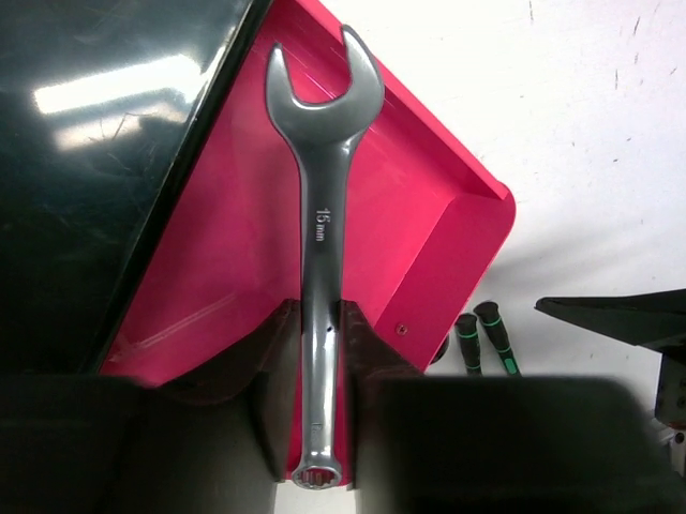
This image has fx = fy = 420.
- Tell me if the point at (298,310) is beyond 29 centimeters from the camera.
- no
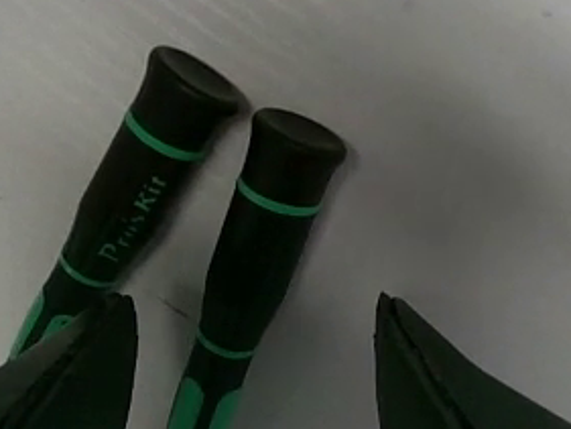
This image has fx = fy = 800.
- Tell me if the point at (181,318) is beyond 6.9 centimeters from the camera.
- yes
